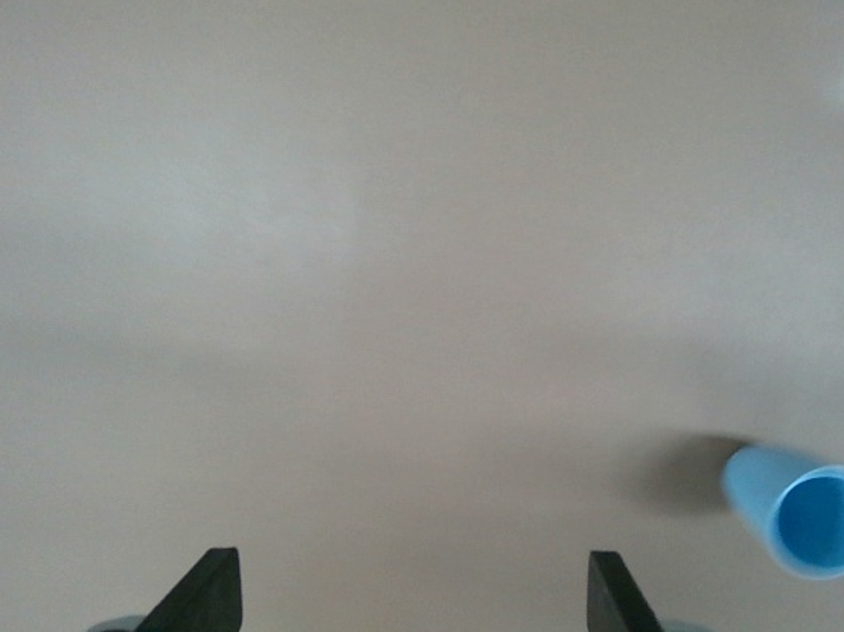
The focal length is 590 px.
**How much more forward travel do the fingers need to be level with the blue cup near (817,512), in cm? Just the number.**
27.4

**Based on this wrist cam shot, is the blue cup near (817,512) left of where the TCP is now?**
Nope

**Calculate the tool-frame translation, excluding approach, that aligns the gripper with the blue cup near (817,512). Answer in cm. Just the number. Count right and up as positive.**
[28.7, -7.5]

